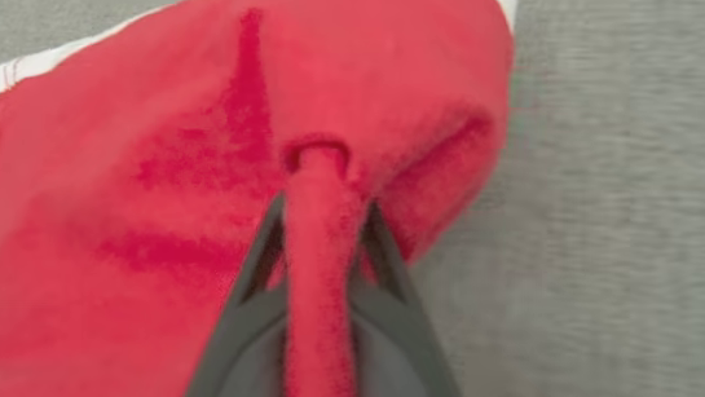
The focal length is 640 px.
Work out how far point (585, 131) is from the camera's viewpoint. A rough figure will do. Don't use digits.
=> Sixteen centimetres
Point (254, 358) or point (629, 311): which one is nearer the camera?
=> Point (254, 358)
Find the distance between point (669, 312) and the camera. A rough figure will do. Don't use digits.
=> Fourteen centimetres
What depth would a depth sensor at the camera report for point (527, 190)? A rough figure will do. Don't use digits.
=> Sixteen centimetres
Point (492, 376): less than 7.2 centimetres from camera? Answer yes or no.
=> No
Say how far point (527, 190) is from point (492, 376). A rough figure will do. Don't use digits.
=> Five centimetres
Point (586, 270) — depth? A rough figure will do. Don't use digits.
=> Fifteen centimetres
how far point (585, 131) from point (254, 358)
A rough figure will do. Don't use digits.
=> Twelve centimetres
